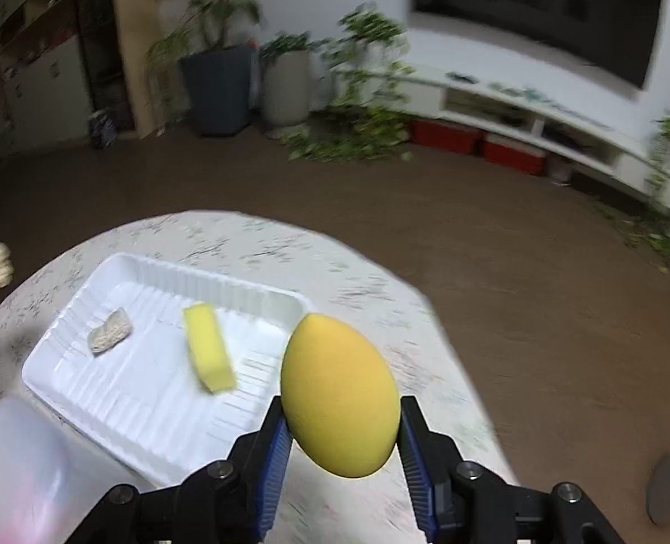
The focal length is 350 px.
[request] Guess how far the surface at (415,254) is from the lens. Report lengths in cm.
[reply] About 110.2cm from the camera.
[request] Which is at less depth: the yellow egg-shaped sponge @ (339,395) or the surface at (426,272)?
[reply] Going with the yellow egg-shaped sponge @ (339,395).
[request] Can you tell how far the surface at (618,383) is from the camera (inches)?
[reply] It's roughly 29.0in from the lens.
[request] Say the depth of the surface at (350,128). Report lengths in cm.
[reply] 167.0cm, roughly.
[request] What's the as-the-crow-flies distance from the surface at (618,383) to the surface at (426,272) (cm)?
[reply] approx 72.2cm
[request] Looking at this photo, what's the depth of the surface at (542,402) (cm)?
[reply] Close to 71.9cm.
